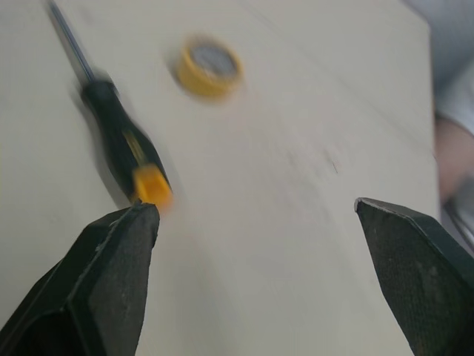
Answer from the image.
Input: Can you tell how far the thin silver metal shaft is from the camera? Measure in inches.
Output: about 7.3 in
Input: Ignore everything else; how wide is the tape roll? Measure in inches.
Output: about 1.8 in
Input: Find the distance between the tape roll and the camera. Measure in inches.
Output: about 8.5 in
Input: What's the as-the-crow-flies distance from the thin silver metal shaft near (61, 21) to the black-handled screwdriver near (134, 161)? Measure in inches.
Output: about 4.3 in
